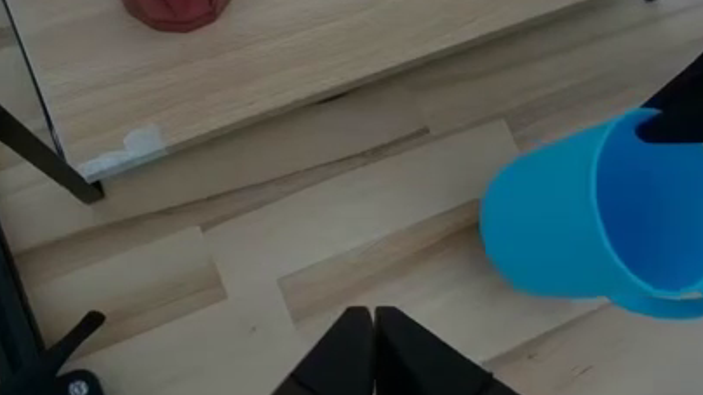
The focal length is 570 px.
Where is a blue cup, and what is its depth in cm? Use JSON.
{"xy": [618, 225], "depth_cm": 32.8}
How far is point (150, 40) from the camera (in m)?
0.297
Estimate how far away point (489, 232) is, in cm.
32.1
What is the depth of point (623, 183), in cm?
31.8
